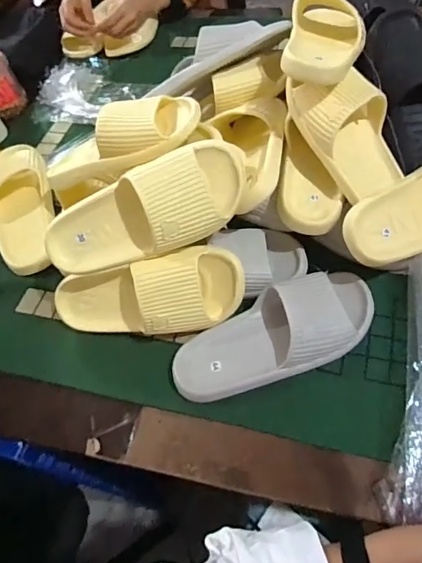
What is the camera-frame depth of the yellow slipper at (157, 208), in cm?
54.1
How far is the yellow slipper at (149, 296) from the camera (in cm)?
57.4
